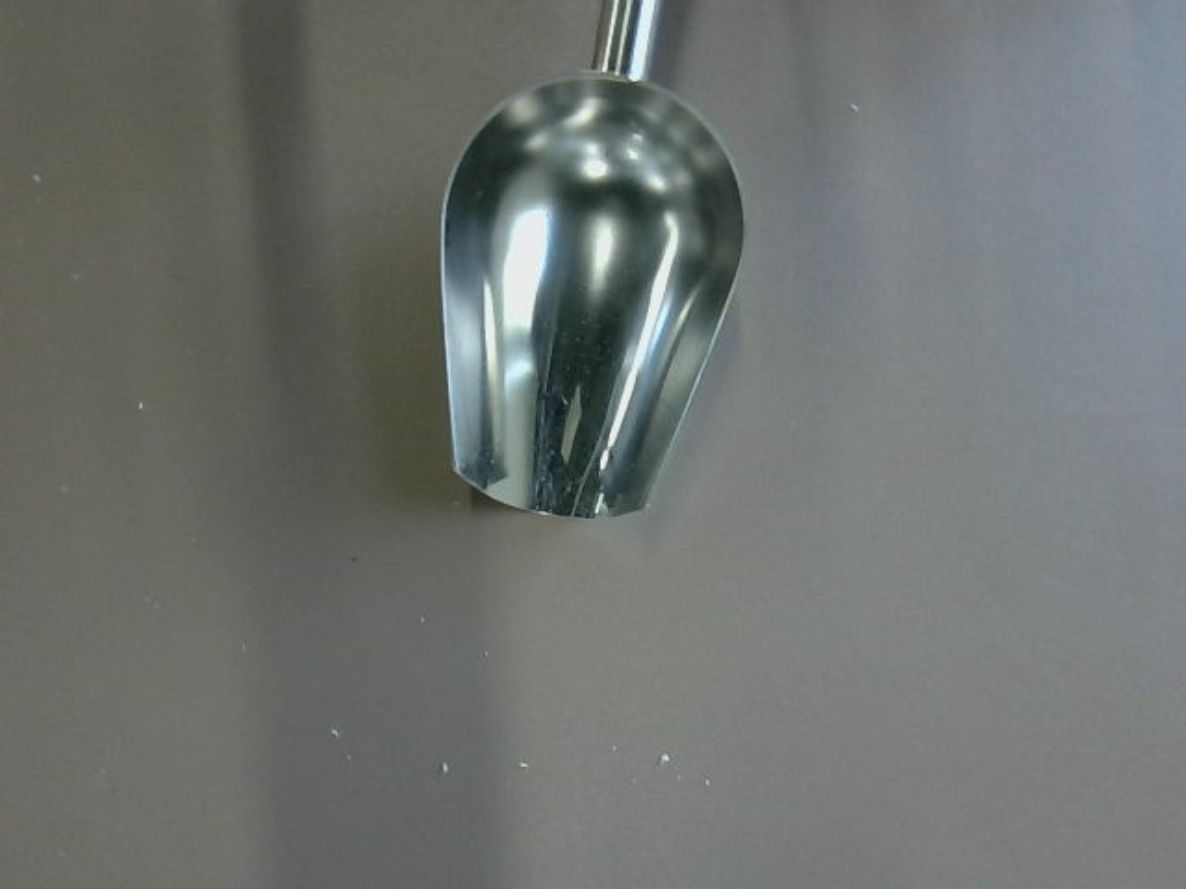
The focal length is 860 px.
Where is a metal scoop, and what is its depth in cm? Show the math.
Position in the image: (590, 223)
Edge pixels: (443, 258), (738, 258)
Size in the image = 738 − 443 = 295 px
Real size ≈ 9.4 cm
Distance = focal length × real size / size in the image = 860 × 9.4 / 295 = 27.4 cm
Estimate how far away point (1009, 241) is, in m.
0.31
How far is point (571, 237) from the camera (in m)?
0.28
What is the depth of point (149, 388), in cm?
31.5
